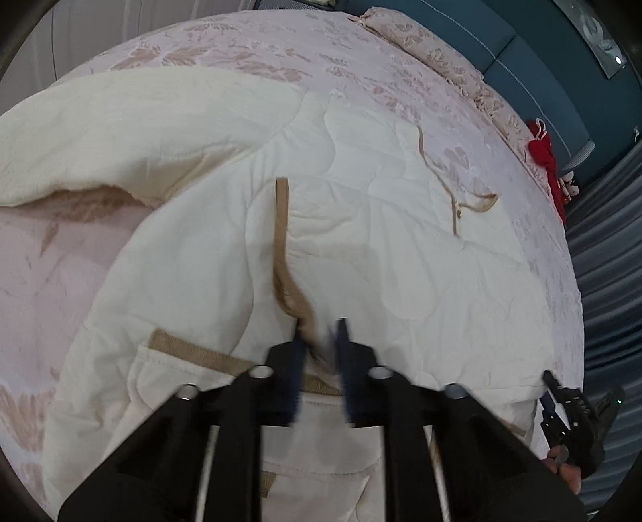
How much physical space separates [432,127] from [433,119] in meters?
0.05

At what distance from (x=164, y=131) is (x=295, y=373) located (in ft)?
0.53

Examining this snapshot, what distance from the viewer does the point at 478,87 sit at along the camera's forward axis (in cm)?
78.8

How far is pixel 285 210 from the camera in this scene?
15.2cm

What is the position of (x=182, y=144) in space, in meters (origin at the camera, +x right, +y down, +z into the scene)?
(-0.088, -0.074, 0.127)

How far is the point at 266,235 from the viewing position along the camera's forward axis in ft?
0.49

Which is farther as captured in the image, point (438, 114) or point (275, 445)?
point (438, 114)

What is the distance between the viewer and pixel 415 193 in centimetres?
24.1

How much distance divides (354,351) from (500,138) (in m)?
1.28

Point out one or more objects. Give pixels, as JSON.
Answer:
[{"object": "teal headboard", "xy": [522, 48]}]

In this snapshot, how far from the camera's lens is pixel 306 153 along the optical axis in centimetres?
18.9

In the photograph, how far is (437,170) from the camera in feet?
1.09

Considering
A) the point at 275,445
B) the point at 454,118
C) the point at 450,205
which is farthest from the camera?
the point at 454,118

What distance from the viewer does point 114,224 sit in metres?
0.13

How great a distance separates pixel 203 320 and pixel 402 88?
59.2 centimetres

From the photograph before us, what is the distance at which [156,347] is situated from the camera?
0.10m

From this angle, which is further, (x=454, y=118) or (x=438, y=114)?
(x=454, y=118)

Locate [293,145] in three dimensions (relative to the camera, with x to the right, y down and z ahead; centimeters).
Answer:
(-2.2, -9.3, 18.4)
